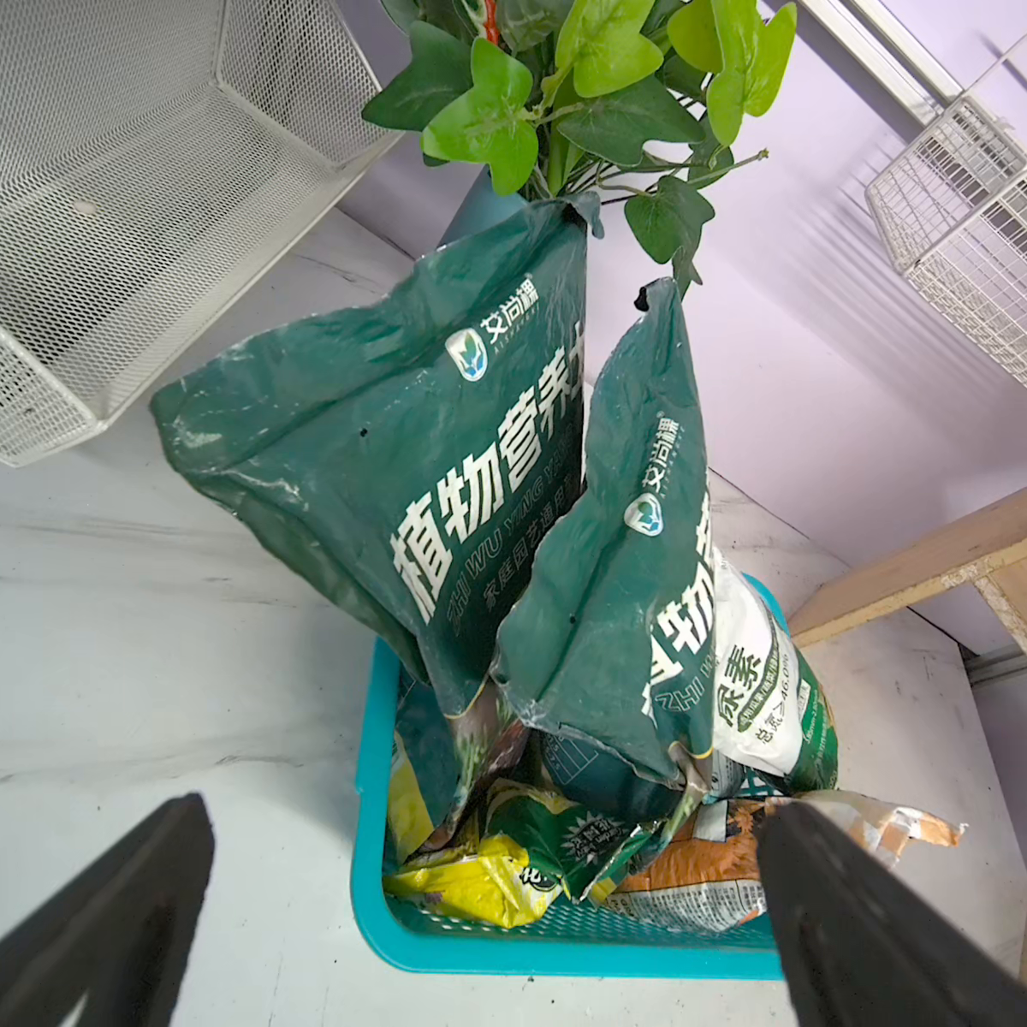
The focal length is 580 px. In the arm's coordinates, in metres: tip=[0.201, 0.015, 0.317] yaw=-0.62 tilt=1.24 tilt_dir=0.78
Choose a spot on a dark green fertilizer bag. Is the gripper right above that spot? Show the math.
Dark green fertilizer bag: at (380, 430)
Going straight down, the gripper lands at: (240, 982)
Error right in the picture ≈ -0.027 m, ignoring height (the point only appears right of the landing spot because of the viewpoint)
Error up in the picture ≈ 0.103 m
Picture right, in the arm's axes = (cos(yaw), sin(yaw)) = (cos(-0.62), sin(-0.62)) = (0.814, -0.581)
Picture up, in the arm's axes = (-sin(yaw), cos(yaw)) = (0.581, 0.814)
Move = error right × picture right + error up × picture up = -0.027 × (0.814, -0.581) + 0.103 × (0.581, 0.814) = (0.038, 0.100) m
Goal = tip + move = (0.201, 0.015) + (0.038, 0.100) = (0.239, 0.115) m
Distance to move = √(0.038² + 0.100²) = 0.107 m
Lined up (within 0.02 m)? 0.107 ≥ 0.02, so no
